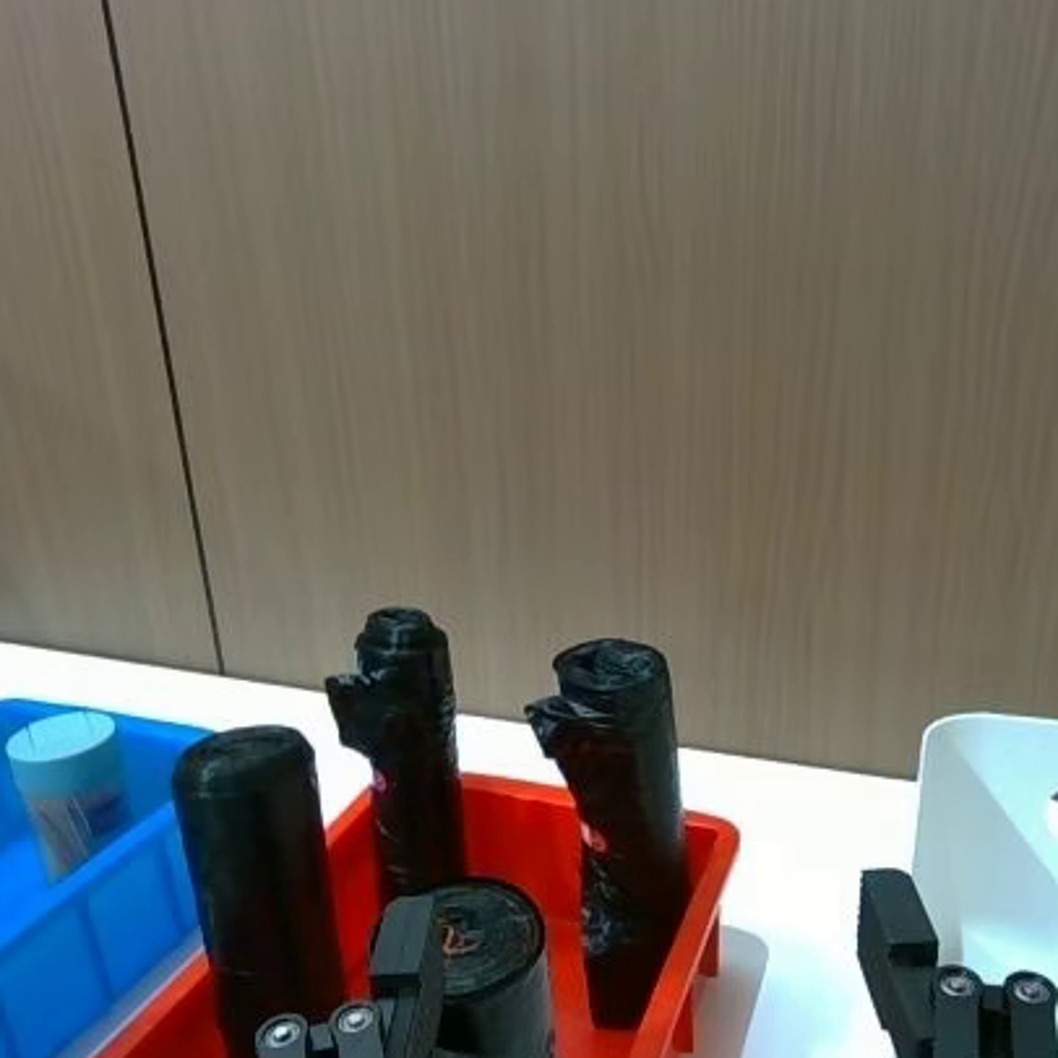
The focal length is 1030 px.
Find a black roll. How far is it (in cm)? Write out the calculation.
Pixel: (246, 785)
Edges: (207, 948), (336, 927)
Size in pixels = sqrt((336 - 207)^2 + (948 - 927)^2) = 131 px
True size: about 4.2 cm
Distance from the camera = focal length * true size / size in pixels = 1030 * 4.2 / 131 = 33.0 cm
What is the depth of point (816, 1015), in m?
0.45
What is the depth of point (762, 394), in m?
0.57
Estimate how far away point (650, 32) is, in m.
0.52
